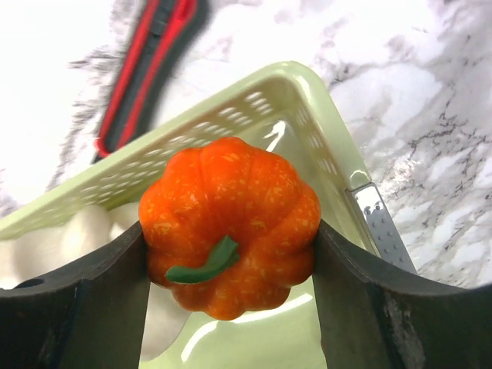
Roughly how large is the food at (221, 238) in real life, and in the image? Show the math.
Actual size: about 7.0 cm
Opposite edges: (173, 295), (287, 162)
Size in pixels = sqrt((287 - 173)^2 + (295 - 162)^2) = 175 px
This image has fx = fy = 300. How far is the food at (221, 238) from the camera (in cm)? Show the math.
Distance from the camera = focal length * actual size / size in pixels = 300 * 7.0 / 175 = 12.0 cm
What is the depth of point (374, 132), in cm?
20.3
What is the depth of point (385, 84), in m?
0.197
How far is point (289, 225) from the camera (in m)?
0.112
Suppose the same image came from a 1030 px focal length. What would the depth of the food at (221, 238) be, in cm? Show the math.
Distance from the camera = focal length * actual size / size in pixels = 1030 * 7.0 / 175 = 41.2 cm
